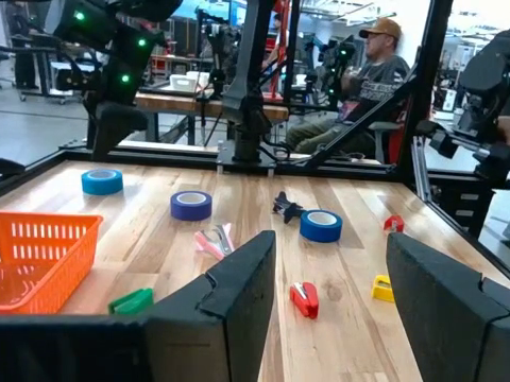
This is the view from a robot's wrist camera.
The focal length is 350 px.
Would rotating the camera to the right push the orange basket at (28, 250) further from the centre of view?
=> Yes.
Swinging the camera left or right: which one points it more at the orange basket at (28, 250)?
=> Left.
